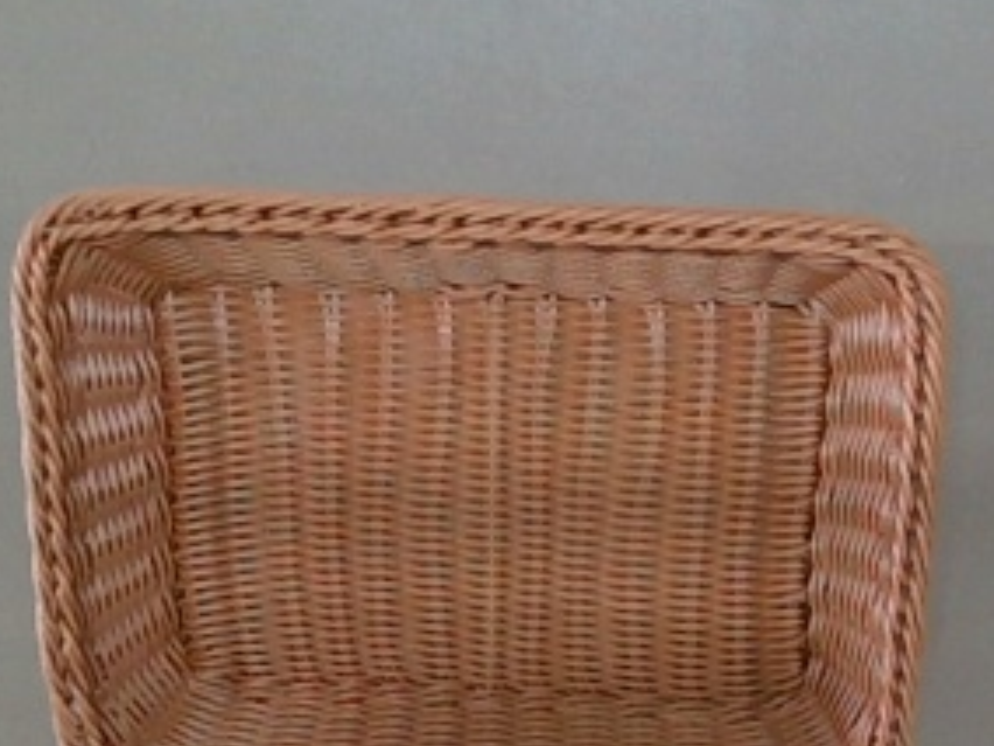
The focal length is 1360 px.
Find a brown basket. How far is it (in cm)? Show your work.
Location: (446, 509)
Edges: (30, 490), (928, 532)
Size in the image = sqrt((928 - 30)**2 + (532 - 490)**2) = 899 px
True size ~ 33.5 cm
Distance = focal length * true size / size in the image = 1360 * 33.5 / 899 = 50.7 cm
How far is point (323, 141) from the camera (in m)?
0.529
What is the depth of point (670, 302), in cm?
53.5
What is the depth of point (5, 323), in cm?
55.0
